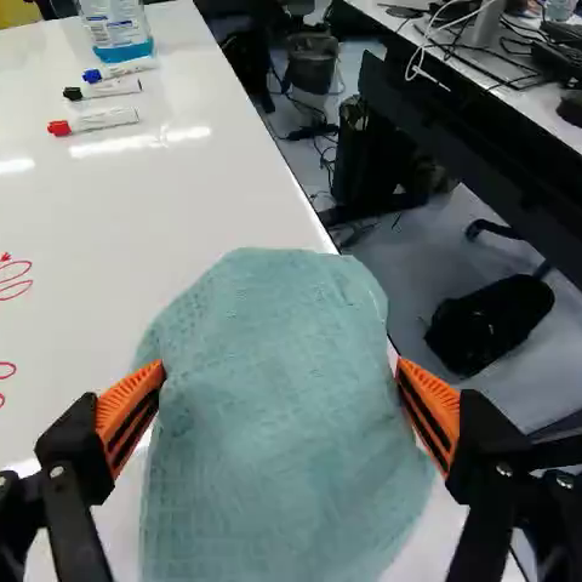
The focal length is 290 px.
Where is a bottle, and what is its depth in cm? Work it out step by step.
Pixel: (115, 23)
Opposite edges: (90, 33), (145, 19)
Apparent span = sqrt((145 - 90)^2 + (33 - 19)^2) = 57 px
True span: about 10.1 cm
Depth = focal length * true span / apparent span = 290 * 10.1 / 57 = 51.4 cm
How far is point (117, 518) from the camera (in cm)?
17.0
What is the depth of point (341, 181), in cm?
139.4
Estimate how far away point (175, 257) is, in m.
0.279
